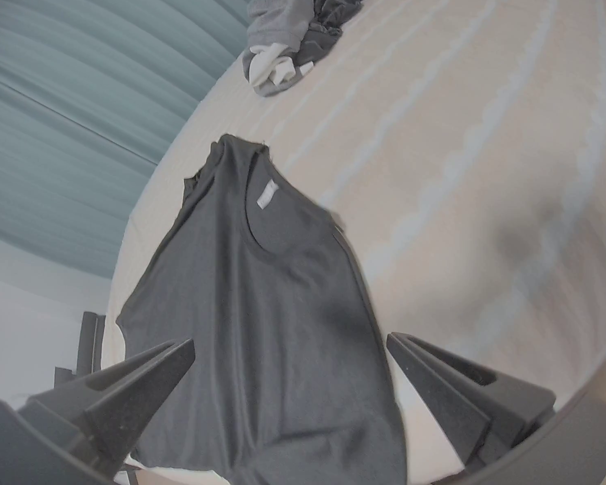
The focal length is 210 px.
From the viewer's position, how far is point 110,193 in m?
1.289

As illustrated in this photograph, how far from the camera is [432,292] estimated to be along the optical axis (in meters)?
0.113

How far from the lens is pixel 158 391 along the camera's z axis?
0.058 metres

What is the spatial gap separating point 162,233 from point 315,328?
496mm

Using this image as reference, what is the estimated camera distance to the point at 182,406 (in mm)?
201

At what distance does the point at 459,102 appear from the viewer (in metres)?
0.128

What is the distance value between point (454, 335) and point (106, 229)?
235.7cm

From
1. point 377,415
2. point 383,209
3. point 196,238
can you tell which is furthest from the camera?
point 196,238

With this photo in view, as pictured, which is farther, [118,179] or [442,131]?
[118,179]

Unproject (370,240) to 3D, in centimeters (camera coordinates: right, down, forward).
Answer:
(4.8, -0.1, 14.8)

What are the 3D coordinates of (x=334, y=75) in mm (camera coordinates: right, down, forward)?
(48, -228, 242)

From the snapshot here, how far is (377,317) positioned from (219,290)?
0.171 m

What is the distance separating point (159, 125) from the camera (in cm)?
114.5

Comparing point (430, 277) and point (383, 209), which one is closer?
point (430, 277)

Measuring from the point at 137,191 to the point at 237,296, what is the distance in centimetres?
181.6

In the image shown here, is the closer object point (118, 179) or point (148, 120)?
point (148, 120)

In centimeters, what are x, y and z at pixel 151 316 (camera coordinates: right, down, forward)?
(-28.9, 14.7, 33.7)

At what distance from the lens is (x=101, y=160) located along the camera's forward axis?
1085mm

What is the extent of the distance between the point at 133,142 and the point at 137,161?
156 mm

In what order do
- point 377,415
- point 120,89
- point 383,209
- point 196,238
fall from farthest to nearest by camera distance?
point 120,89 > point 196,238 > point 383,209 > point 377,415

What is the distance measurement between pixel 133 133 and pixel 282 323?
1698 mm

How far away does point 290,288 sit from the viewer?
17.1cm

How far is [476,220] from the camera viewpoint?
0.349 ft
